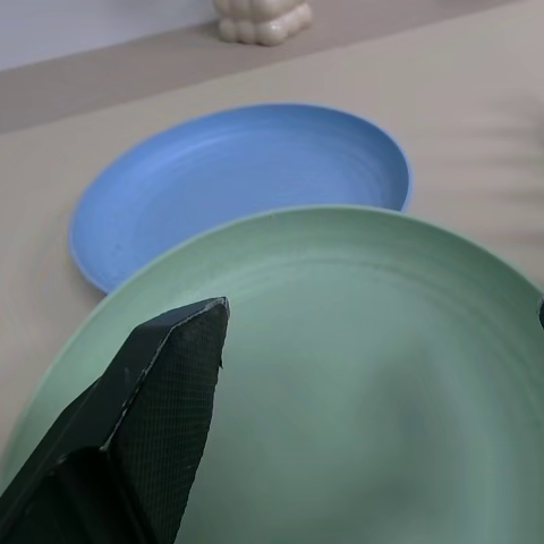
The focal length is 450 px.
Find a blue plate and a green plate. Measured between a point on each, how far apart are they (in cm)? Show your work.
Blue plate: at (240, 181), depth ≈ 28.3 cm
Green plate: at (354, 397), depth ≈ 16.3 cm
Gap across the image ≈ 12.3 cm
Depth gap = 28.3 - 16.3 = 12.0 cm
Total distance = √(gap across the image² + depth gap²) = √(12.3² + 12.0²) = 17.2 cm
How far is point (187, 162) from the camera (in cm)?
30.3
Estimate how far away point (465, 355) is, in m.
0.170
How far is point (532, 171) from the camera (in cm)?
27.2
